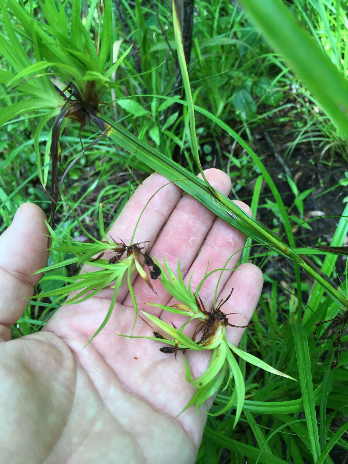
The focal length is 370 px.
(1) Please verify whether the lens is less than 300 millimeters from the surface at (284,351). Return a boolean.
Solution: True
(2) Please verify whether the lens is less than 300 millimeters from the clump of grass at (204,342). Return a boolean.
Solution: True
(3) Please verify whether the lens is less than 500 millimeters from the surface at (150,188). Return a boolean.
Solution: True
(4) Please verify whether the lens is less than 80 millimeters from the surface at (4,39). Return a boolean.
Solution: False
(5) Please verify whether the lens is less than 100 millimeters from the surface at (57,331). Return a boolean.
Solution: False
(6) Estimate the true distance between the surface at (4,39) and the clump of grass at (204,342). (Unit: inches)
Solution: Straight line: 7.1 inches.
